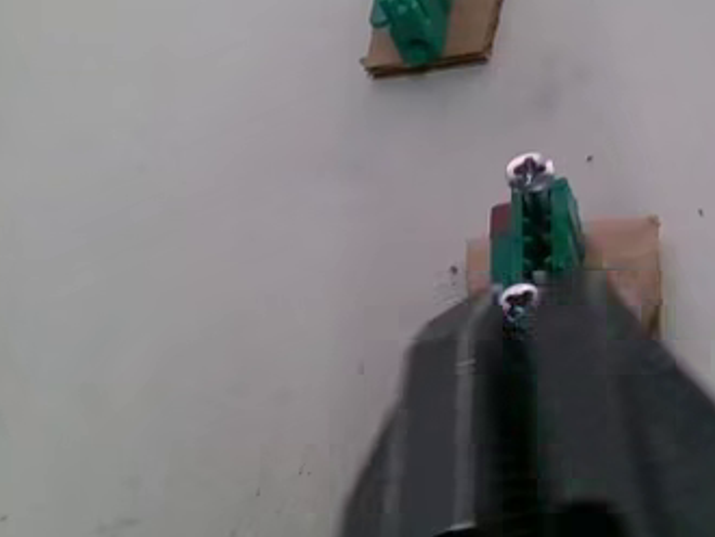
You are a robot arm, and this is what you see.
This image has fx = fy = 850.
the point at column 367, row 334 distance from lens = 12.7 cm.
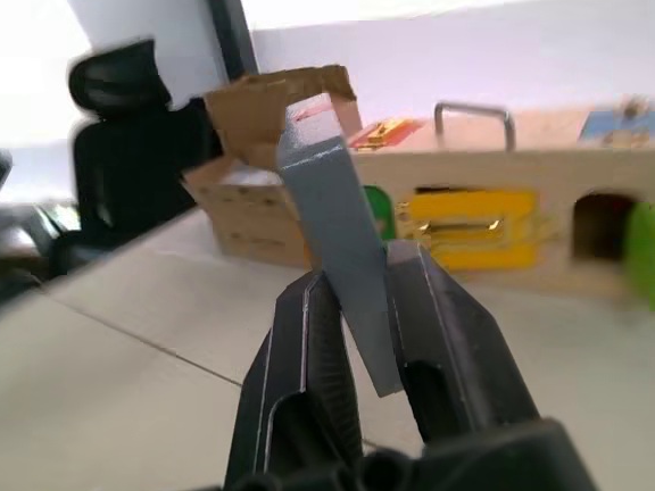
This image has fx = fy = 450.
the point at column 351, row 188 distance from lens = 9.2 cm.
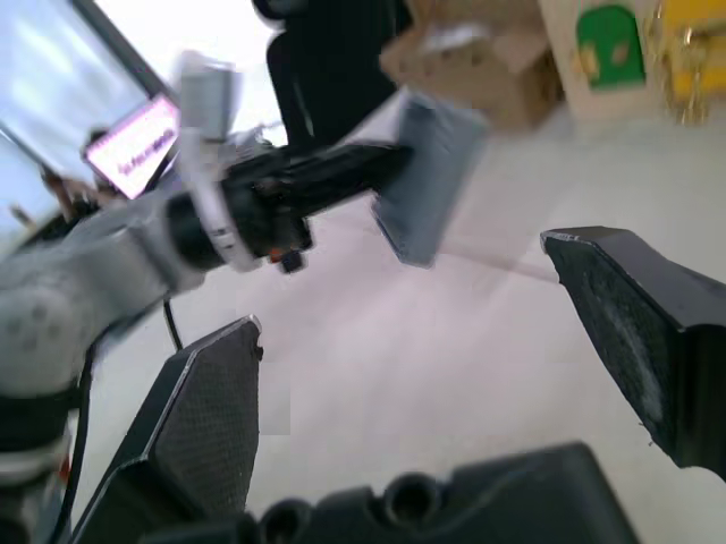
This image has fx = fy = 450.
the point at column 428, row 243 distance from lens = 25.1 cm.
